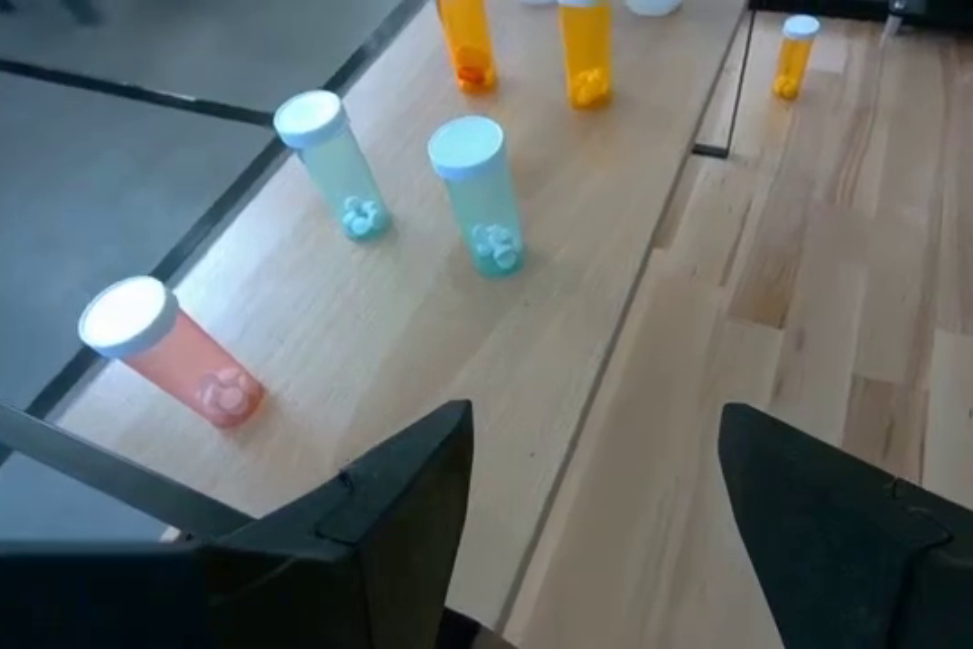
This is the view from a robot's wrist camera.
The pink bottle at column 175, row 354 lies ahead of the gripper tips, along the gripper axis, by 71 millimetres.
The side offset from the fingertips to the pink bottle at column 175, row 354 works out to 130 millimetres to the left.
